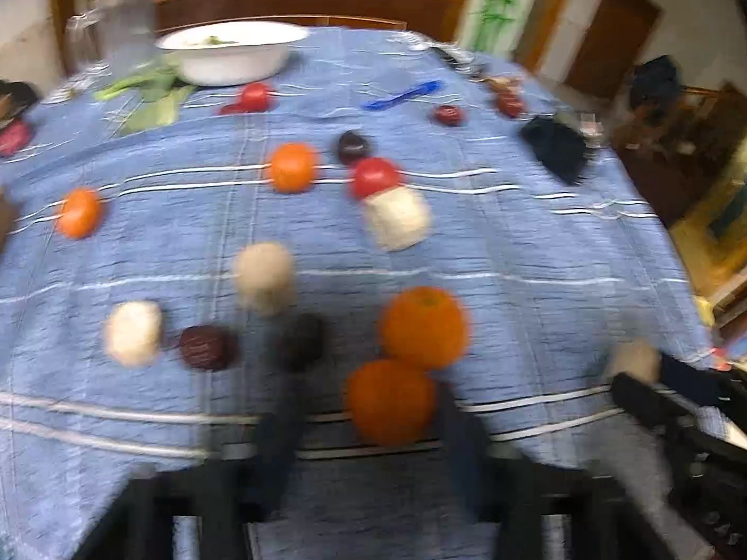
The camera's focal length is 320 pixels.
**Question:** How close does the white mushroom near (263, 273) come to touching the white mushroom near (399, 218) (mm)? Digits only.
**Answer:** 45

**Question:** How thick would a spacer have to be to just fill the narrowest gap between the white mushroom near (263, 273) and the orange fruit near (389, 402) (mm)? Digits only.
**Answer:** 44

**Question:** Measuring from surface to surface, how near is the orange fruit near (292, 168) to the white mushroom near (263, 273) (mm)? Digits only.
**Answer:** 53

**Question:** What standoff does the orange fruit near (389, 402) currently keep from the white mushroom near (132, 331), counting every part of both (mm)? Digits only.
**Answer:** 80

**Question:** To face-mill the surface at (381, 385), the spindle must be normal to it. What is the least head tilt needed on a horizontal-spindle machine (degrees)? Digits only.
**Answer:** 76

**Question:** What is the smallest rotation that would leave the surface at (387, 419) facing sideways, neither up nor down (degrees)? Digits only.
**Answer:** 64

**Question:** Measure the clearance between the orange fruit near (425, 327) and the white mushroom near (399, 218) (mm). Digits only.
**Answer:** 33

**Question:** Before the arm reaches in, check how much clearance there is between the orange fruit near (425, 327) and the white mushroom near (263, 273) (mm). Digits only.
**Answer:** 40

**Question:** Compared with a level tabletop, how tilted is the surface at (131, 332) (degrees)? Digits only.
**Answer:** 9

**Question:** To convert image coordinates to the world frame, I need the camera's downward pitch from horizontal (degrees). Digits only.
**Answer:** 56

